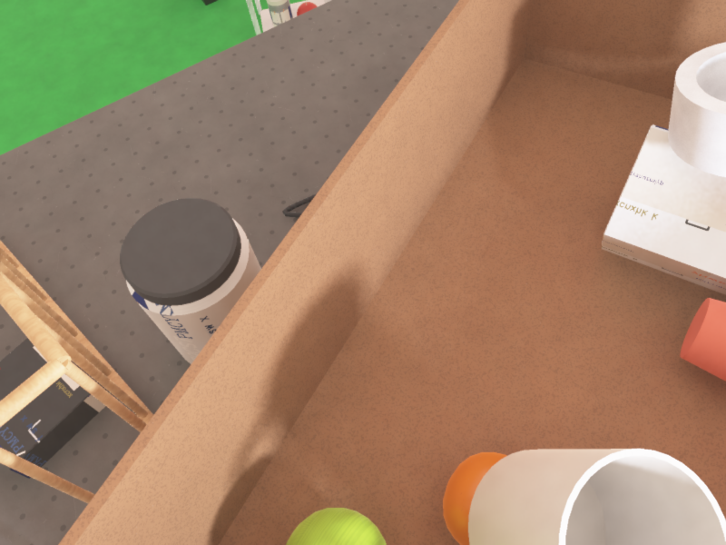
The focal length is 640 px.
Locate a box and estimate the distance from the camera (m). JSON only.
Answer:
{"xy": [45, 412], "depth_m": 0.492}

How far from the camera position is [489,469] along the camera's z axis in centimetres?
40.0

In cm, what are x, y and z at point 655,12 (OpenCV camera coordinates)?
(25.6, -22.7, 56.2)

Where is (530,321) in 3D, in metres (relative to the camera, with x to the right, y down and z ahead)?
(0.134, 0.039, 0.516)

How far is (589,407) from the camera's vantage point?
0.474 metres

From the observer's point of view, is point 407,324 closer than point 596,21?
Yes

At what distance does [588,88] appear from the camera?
0.641 metres

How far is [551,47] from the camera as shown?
646 mm

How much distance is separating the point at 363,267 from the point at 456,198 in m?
0.142

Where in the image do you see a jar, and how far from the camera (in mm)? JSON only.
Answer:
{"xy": [188, 269], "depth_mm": 429}

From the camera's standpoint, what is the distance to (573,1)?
593mm

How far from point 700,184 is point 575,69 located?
0.231 meters

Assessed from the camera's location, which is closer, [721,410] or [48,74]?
[721,410]

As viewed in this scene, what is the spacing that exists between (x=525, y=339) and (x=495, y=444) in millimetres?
89

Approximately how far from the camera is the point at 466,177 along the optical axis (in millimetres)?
599

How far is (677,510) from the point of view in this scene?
332 mm

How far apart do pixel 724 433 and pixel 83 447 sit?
478 mm

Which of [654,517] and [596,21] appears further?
[596,21]

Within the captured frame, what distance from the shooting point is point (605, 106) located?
62.6cm
